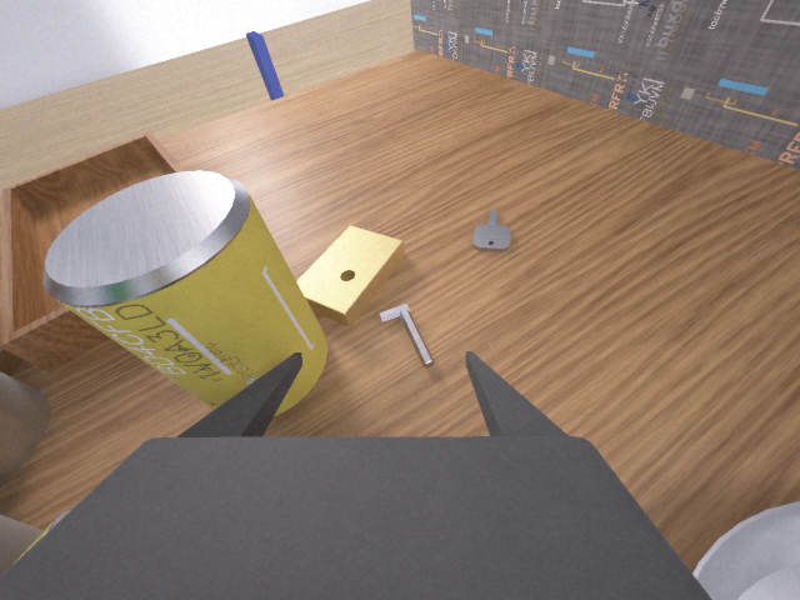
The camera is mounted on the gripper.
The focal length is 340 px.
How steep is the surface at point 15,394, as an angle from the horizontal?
88 degrees

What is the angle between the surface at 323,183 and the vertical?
90 degrees

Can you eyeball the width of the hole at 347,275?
1.1 cm

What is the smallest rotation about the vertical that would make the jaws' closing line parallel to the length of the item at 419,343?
70 degrees

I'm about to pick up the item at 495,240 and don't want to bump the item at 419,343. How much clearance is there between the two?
7.1 cm

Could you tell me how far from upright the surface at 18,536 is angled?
10 degrees

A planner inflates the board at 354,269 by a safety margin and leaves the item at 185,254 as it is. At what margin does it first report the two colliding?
0.7 cm

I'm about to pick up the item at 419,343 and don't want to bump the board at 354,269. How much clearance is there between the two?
1.3 cm

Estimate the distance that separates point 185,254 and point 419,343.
12.6 cm

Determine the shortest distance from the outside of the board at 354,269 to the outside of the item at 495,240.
5.1 cm

